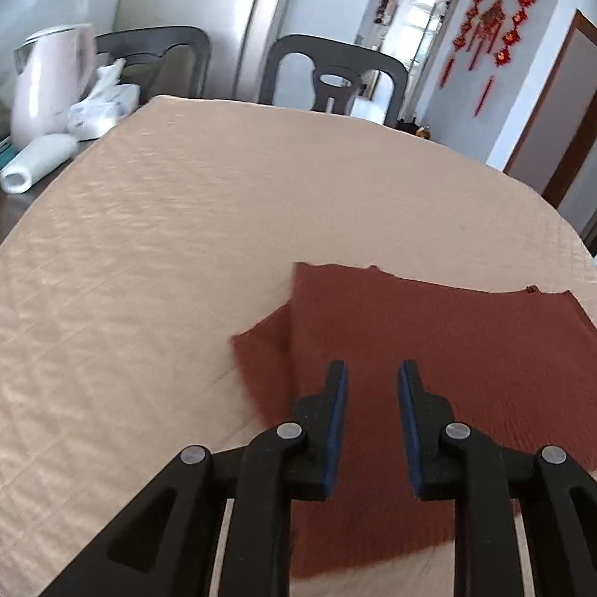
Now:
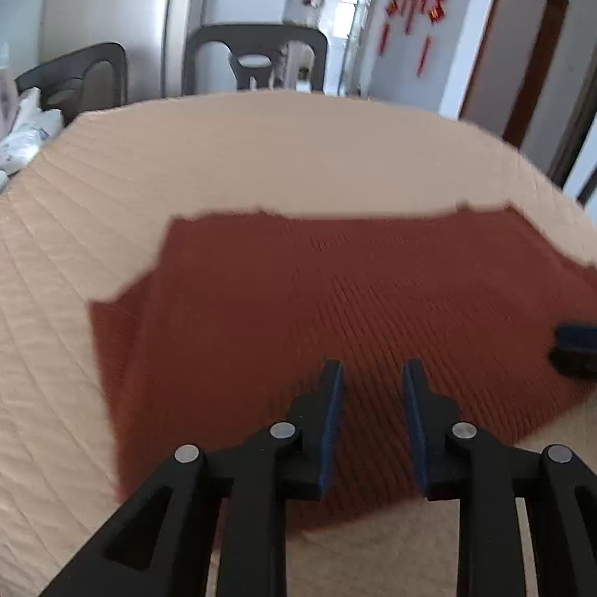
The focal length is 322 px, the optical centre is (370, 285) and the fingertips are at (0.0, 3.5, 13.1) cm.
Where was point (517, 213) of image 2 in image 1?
[573, 300]
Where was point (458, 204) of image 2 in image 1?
[528, 287]
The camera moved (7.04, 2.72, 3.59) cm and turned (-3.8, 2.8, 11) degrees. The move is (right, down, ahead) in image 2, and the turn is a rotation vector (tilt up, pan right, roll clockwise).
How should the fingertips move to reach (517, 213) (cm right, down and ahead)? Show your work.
Same point in image 1: (573, 300)
Lens distortion: too large to triangulate
Estimated depth ≈ 30.5 cm
Right of the camera ≈ 15.3 cm
Down from the camera ≈ -7.4 cm
Offset = (right, down, depth) − fingertips = (15.3, -7.4, 30.5) − (0.0, 3.5, 13.1) = (15.3, -10.9, 17.4) cm
Is that point where the fingertips would close? no
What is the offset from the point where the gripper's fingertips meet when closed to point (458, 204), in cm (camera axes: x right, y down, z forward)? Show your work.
Same point in image 1: (528, 287)
Lens distortion: too large to triangulate
Estimated depth ≈ 31.9 cm
Right of the camera ≈ 9.2 cm
Down from the camera ≈ -8.4 cm
Offset = (right, down, depth) − fingertips = (9.2, -8.4, 31.9) − (0.0, 3.5, 13.1) = (9.2, -11.9, 18.8) cm
Is that point where the fingertips would close? no
